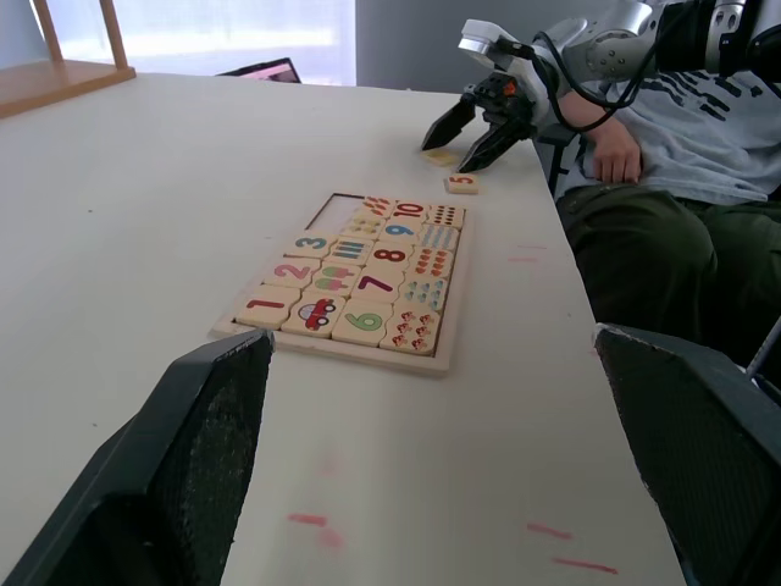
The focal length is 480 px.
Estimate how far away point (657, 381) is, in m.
0.080
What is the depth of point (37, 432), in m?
0.205
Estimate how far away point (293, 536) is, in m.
0.174
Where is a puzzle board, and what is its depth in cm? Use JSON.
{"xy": [364, 286], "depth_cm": 29.9}
